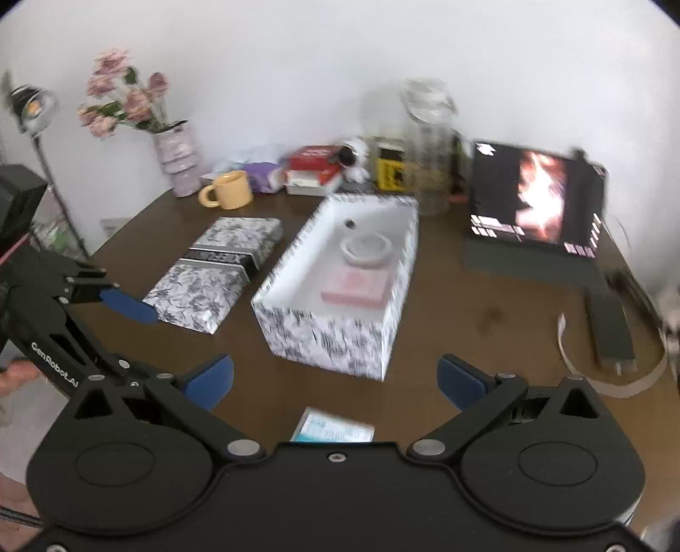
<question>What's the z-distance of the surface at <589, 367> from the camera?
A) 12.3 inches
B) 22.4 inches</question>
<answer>A</answer>
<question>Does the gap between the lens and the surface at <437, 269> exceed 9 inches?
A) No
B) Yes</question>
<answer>B</answer>
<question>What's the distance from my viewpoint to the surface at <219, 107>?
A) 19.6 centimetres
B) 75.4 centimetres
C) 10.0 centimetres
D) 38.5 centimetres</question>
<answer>B</answer>
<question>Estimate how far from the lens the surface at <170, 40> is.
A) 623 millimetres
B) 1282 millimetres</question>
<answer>A</answer>
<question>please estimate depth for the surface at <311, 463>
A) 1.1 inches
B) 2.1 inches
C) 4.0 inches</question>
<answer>B</answer>
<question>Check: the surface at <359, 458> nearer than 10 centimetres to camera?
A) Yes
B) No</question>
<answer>A</answer>
